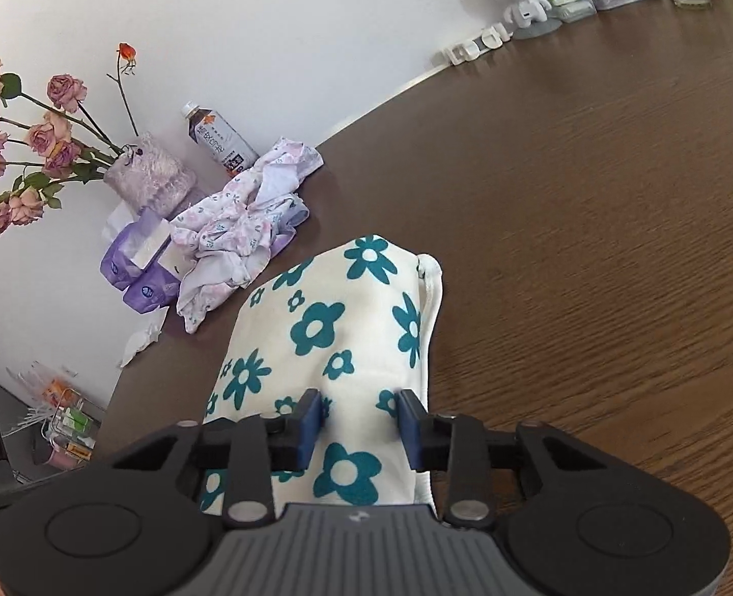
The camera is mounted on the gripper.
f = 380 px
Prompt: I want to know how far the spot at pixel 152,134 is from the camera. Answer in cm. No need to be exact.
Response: about 59 centimetres

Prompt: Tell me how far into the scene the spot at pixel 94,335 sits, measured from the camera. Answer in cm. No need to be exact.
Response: about 111 centimetres

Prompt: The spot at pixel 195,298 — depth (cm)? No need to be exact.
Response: about 43 centimetres

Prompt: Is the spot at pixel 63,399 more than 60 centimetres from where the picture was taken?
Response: yes

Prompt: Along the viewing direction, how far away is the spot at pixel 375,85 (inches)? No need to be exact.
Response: about 22 inches

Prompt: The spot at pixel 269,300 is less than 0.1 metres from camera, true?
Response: no

